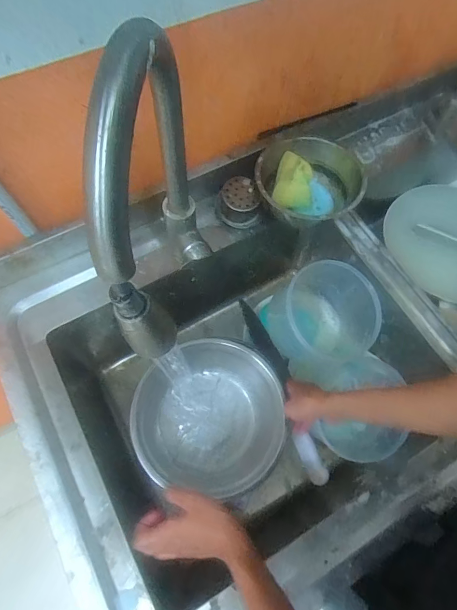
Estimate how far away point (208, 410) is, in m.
0.562
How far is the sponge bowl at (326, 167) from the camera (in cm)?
63.2
